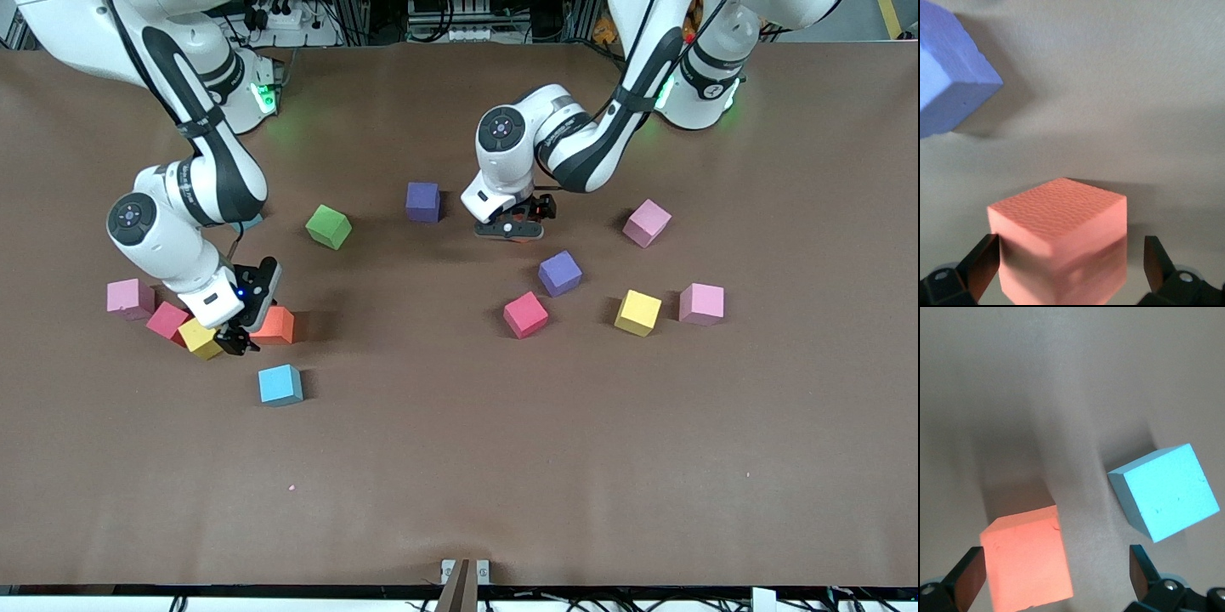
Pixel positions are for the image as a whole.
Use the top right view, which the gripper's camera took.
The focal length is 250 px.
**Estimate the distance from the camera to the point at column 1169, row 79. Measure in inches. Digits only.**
6.1

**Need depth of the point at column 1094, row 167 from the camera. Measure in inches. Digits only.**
7.0

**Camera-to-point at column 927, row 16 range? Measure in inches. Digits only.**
5.4

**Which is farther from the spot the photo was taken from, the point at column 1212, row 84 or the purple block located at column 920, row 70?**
point at column 1212, row 84

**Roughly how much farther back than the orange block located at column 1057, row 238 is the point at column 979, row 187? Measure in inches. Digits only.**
3.2

